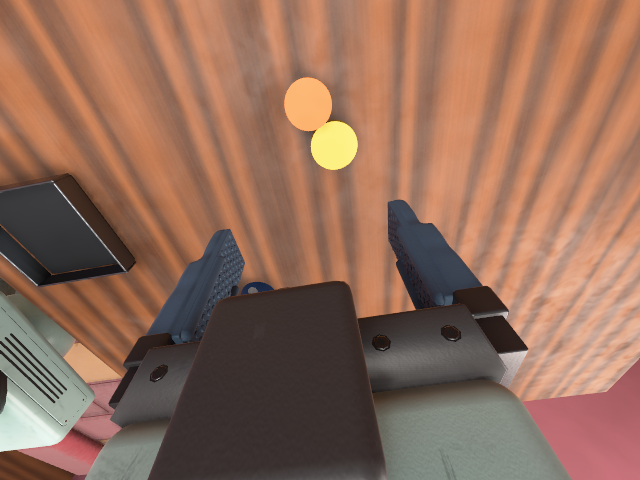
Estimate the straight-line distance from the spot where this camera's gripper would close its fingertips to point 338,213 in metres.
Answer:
0.161

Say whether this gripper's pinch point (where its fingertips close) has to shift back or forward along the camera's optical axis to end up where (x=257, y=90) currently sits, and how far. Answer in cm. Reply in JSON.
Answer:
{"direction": "forward", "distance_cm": 7.9}

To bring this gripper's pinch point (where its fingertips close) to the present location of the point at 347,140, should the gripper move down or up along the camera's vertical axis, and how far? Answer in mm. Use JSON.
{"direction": "up", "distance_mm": 97}

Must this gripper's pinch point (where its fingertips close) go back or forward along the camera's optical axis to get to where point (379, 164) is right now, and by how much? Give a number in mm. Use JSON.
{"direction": "forward", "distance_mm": 123}

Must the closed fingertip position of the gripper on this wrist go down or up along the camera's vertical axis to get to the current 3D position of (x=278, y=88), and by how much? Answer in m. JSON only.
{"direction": "up", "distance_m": 0.139}

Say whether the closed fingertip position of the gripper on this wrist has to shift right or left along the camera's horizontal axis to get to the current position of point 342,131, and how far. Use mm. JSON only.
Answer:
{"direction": "right", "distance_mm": 28}

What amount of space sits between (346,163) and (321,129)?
0.043 metres

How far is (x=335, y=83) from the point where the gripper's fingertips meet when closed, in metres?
0.164

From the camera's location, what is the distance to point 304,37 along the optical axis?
0.216 m

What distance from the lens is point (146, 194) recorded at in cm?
29.1

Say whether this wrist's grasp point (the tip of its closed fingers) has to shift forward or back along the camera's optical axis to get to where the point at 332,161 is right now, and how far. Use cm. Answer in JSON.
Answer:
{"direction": "forward", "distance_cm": 10.9}

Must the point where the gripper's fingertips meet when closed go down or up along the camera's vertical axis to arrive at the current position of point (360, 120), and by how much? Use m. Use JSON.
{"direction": "up", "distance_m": 0.117}

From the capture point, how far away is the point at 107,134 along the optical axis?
254mm

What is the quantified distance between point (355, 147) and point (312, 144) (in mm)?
44

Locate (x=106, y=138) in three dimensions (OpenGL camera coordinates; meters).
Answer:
(-0.217, 0.103, -0.256)

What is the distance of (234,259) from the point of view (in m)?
0.150

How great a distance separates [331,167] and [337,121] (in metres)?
0.046

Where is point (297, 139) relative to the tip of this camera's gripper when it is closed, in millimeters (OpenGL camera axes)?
(-18, 101, -105)

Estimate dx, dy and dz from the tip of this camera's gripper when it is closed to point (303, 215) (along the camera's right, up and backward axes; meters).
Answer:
(-0.015, 0.027, -0.156)

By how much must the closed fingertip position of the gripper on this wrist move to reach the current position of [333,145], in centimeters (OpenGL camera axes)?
(1.9, 9.3, -10.0)
